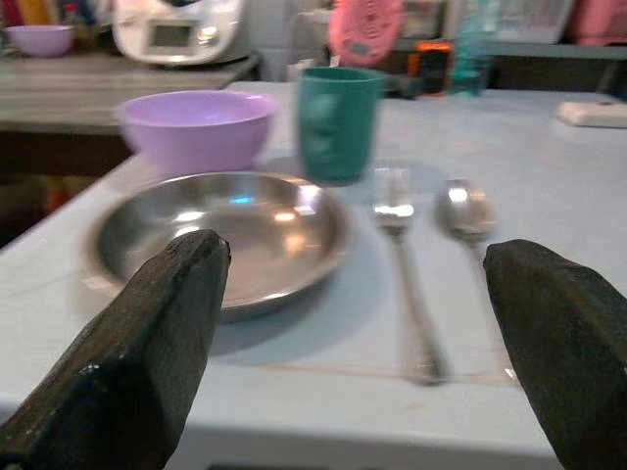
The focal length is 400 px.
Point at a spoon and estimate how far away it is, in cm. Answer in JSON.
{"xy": [464, 212], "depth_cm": 30.1}
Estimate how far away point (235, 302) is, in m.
0.187
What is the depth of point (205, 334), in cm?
8.4
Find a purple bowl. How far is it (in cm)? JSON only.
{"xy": [35, 39], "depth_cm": 95.8}
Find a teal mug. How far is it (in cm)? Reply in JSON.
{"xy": [338, 97], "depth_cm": 32.1}
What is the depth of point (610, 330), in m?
0.061
